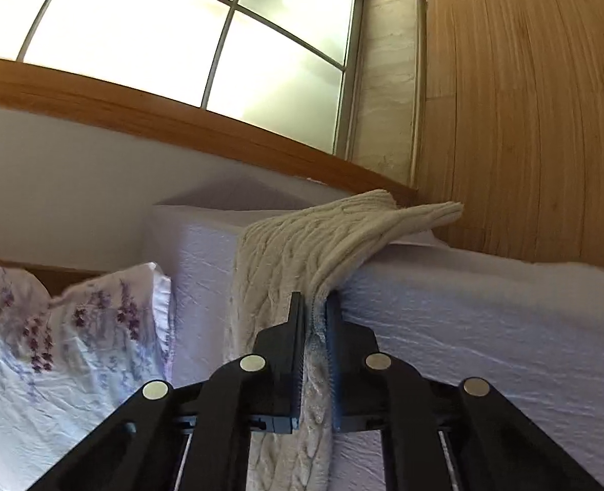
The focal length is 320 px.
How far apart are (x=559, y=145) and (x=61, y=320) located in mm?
1054

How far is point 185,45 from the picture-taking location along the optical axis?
693 millimetres

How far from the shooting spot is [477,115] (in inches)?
31.70

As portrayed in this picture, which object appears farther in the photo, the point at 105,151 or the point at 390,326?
the point at 105,151

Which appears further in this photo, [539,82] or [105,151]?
[539,82]

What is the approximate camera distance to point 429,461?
0.153 feet

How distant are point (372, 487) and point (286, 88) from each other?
1032 millimetres

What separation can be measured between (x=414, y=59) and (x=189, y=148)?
37.73 inches

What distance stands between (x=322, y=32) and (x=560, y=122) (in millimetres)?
884

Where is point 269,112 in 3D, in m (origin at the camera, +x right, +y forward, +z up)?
(-0.101, 0.912, 0.408)

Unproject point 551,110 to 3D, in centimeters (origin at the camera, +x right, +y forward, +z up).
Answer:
(71.3, 63.0, 37.2)

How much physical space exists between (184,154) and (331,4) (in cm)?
107.3

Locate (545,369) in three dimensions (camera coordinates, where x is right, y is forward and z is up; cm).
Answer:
(7.5, 7.2, -4.1)

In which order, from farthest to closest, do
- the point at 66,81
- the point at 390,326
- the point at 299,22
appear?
1. the point at 299,22
2. the point at 66,81
3. the point at 390,326

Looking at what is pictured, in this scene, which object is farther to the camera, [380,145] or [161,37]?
[380,145]

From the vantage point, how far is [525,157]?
2.299 ft

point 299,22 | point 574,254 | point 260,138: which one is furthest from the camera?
point 299,22

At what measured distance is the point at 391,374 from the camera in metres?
0.073

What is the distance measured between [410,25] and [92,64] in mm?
1112

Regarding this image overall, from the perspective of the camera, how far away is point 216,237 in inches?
8.11

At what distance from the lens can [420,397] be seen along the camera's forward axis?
0.207 feet

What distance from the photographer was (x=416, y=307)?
0.355 feet

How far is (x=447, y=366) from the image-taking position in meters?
0.097
